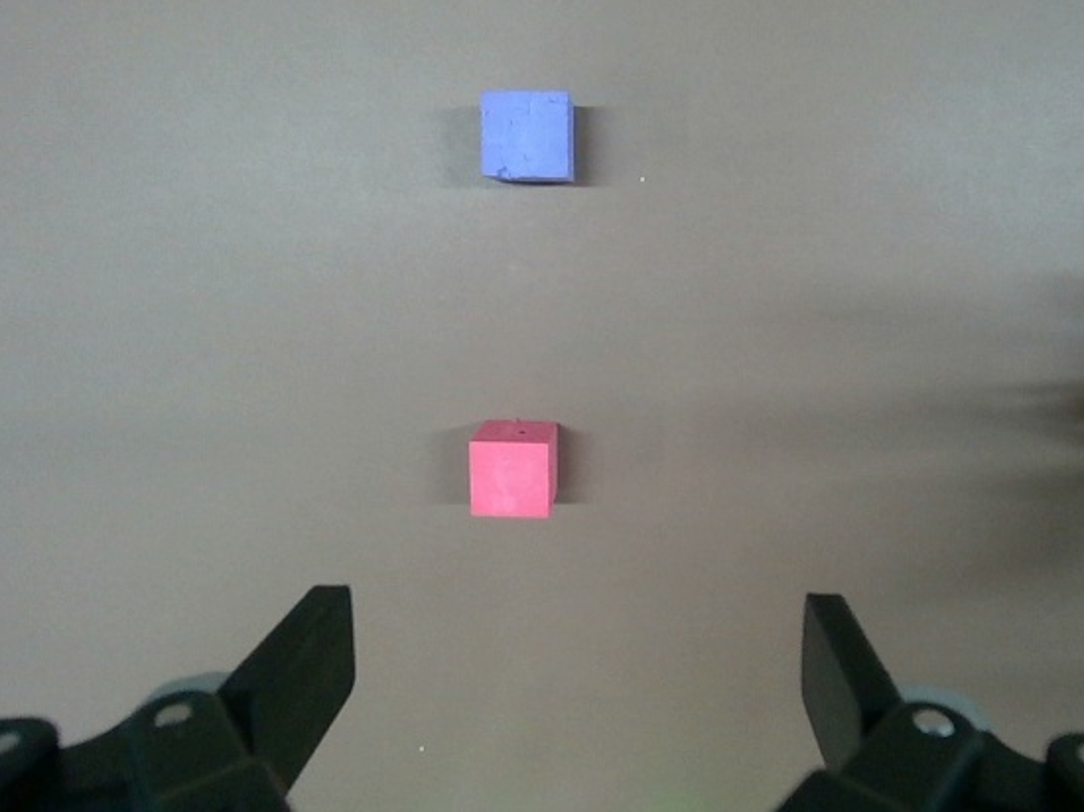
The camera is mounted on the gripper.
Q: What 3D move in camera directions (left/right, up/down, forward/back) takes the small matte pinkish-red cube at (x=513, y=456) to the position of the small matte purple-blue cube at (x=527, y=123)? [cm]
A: 1.5 cm to the right; 23.7 cm up; 4.0 cm back
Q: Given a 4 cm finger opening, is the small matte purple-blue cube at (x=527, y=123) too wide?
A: yes
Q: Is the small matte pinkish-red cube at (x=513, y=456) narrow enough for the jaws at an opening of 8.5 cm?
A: yes
